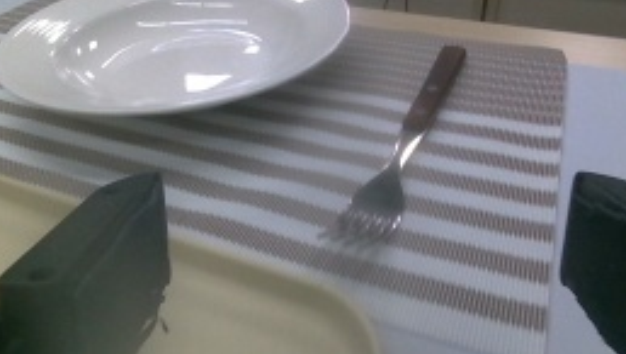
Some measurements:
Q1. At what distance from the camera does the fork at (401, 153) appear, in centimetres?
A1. roughly 26.2 cm

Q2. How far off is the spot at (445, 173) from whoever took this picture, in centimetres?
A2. roughly 24.9 cm

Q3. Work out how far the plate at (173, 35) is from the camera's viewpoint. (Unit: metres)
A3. roughly 0.375 m

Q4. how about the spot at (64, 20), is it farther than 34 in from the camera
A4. no

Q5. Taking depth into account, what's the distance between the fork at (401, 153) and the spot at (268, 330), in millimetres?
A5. roughly 119 mm

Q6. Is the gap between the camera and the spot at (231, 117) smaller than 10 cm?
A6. no

